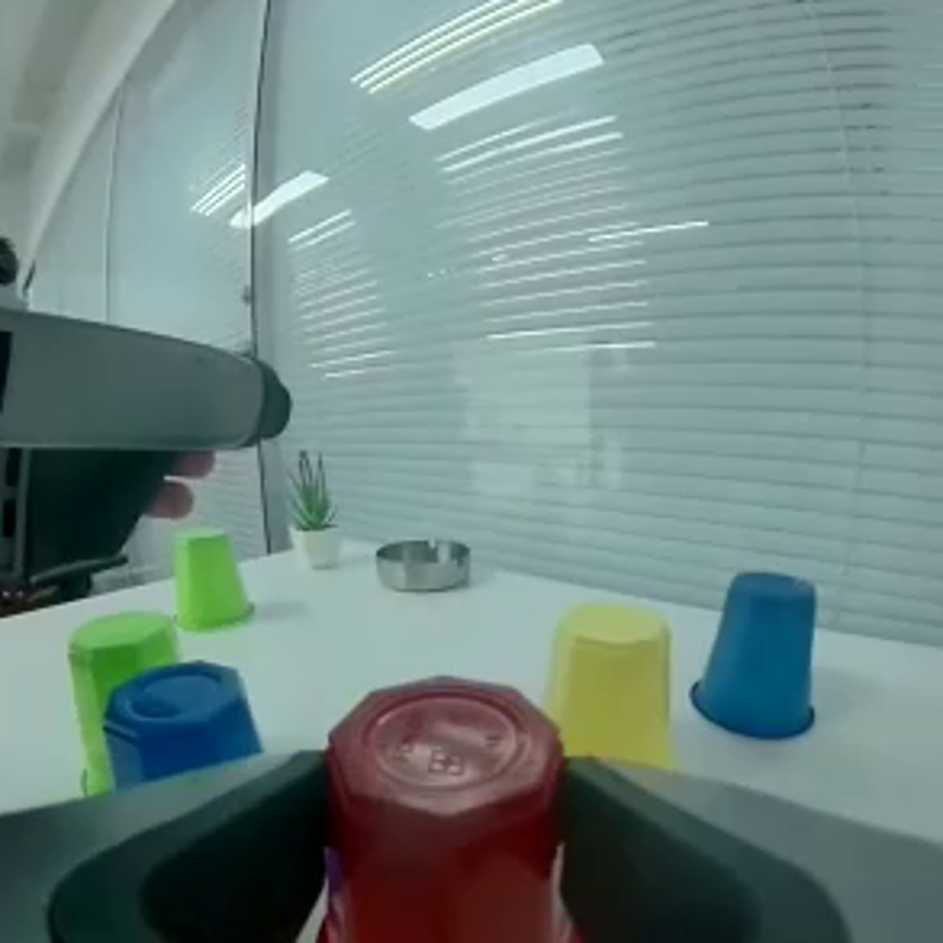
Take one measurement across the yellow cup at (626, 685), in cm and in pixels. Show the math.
True size ≈ 5.0 cm
Opposite edges: (548, 685), (671, 685)
Apparent size = 671 − 548 = 123 px
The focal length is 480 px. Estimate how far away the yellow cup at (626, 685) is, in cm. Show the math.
Distance = focal length × true size ÷ apparent size = 480 × 5.0 ÷ 123 = 19.5 cm
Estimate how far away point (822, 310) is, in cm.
34.4
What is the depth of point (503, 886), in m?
0.075
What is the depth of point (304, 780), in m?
0.084
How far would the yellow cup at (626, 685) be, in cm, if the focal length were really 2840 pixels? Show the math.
Distance = focal length × true size ÷ apparent size = 2840 × 5.0 ÷ 123 = 115.4 cm
